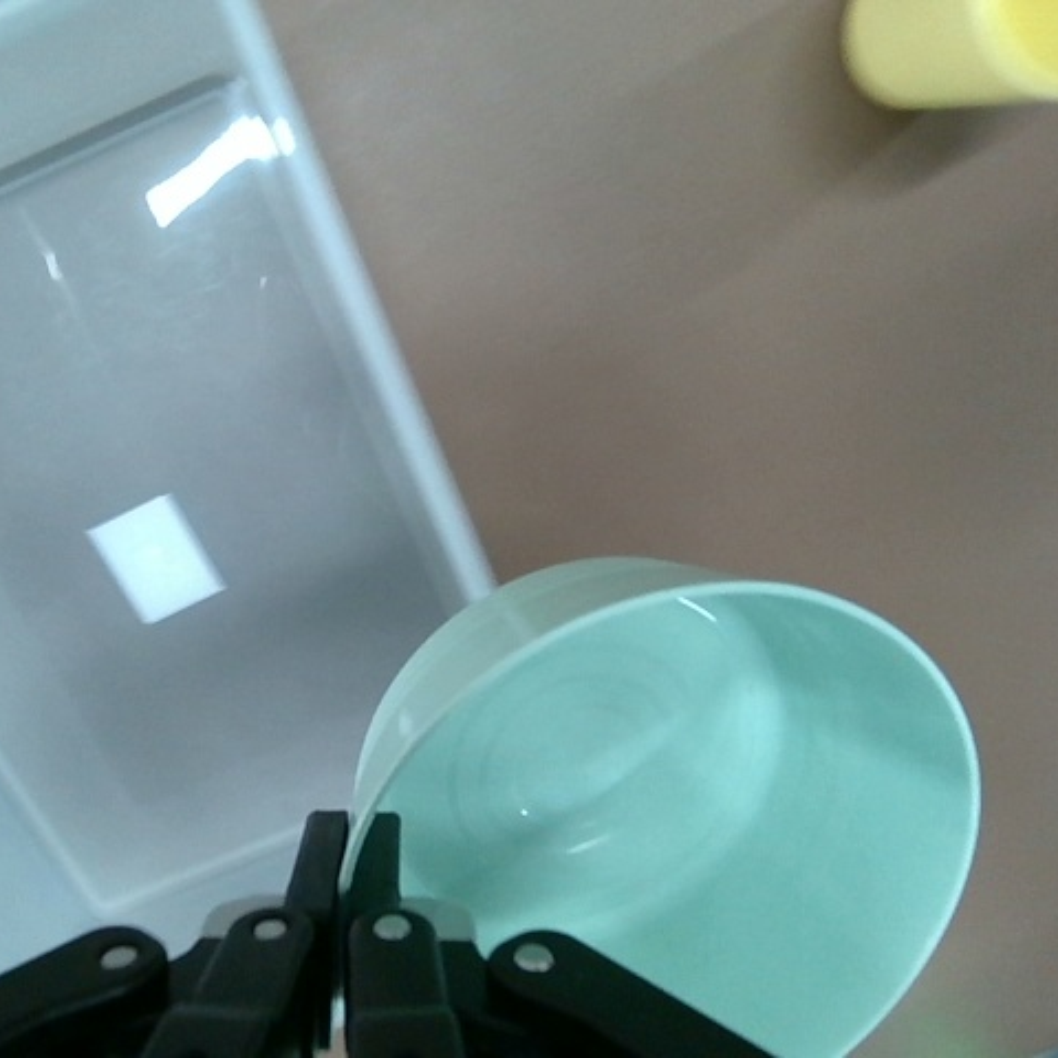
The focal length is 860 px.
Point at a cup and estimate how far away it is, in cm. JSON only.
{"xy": [699, 772], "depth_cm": 19.6}
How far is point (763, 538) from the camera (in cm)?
36.5
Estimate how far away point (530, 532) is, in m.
0.36
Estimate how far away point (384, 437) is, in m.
0.34
